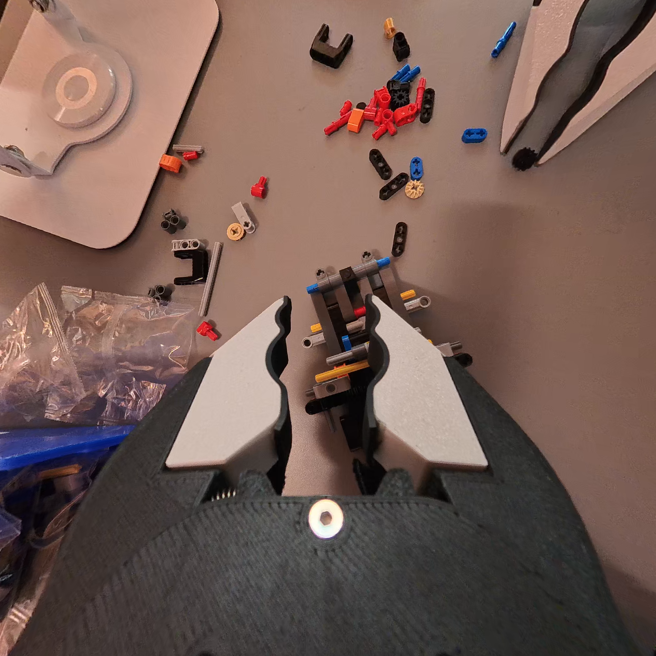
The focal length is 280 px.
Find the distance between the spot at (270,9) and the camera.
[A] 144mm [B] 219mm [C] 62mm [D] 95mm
B
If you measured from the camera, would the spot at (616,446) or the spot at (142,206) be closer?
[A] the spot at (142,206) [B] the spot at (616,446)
B
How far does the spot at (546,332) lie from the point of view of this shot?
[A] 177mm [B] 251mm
A
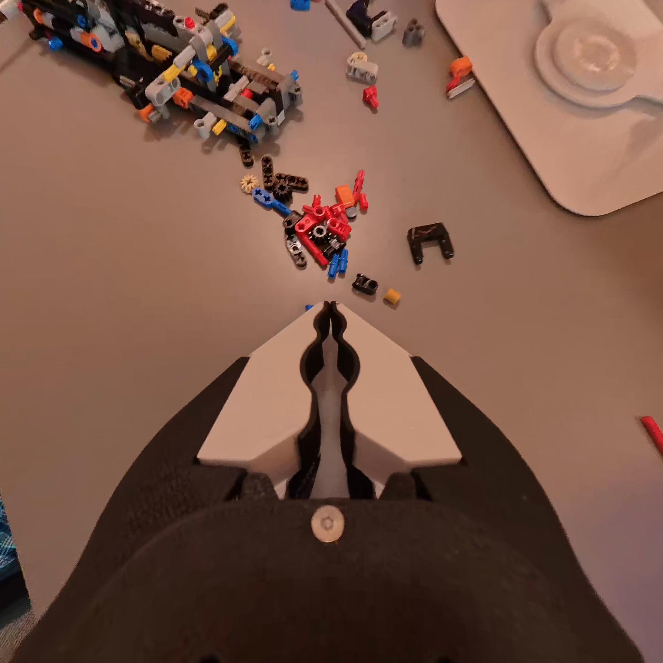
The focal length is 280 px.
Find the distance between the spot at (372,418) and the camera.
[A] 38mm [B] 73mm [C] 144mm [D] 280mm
B
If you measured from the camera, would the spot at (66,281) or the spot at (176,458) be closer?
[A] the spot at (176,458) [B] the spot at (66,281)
A
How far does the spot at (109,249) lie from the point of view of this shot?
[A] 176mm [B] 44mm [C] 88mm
A
